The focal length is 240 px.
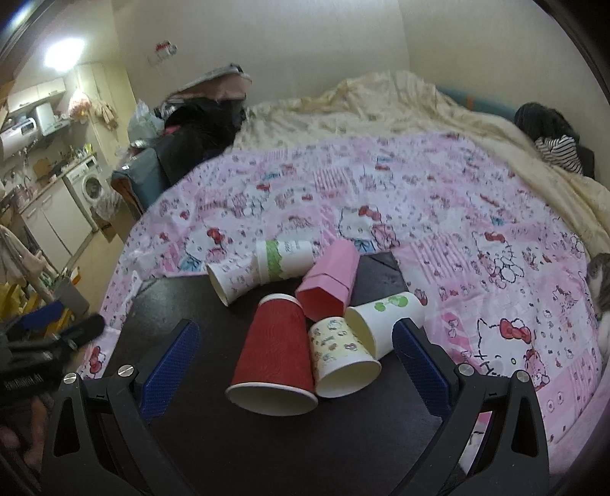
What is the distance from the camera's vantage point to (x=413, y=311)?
0.236 metres

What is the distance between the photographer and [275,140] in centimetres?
100.1

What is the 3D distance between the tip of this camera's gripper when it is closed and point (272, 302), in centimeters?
14.8

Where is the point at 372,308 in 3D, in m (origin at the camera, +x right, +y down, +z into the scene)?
(0.082, 0.058, 0.236)

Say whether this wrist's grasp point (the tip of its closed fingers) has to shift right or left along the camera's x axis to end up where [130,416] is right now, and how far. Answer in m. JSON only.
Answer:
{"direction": "left", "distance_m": 0.049}

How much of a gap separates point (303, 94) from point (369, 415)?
171.8 centimetres

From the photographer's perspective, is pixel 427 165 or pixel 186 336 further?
pixel 427 165

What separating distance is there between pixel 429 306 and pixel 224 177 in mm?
667

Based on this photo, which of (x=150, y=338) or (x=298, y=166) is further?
(x=298, y=166)

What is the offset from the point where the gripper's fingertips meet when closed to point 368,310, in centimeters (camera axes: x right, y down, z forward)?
(7.5, 2.3, 10.4)

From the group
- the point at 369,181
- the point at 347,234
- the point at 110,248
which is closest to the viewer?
the point at 347,234

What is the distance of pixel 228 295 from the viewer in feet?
1.046

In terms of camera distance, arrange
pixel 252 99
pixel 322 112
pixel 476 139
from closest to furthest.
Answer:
pixel 476 139, pixel 322 112, pixel 252 99

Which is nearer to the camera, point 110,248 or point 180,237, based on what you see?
point 180,237

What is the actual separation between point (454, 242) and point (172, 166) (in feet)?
2.723

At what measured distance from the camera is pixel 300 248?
34.9 centimetres

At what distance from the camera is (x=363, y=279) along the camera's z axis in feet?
1.156

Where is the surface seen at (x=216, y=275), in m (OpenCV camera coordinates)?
(-0.109, 0.031, 0.314)

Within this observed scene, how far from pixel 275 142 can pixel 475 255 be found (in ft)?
3.026

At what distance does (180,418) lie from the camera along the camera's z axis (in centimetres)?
21.7

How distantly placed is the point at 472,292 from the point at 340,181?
0.409 m

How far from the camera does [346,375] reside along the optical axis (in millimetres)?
211

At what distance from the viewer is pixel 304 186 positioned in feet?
1.915

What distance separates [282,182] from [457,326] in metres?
0.530

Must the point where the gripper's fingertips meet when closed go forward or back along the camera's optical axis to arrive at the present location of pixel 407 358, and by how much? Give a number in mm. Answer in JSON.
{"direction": "back", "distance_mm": 41}

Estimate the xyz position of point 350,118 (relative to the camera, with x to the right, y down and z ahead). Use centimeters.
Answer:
(29.3, -71.5, 108.1)

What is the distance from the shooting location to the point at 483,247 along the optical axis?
323mm
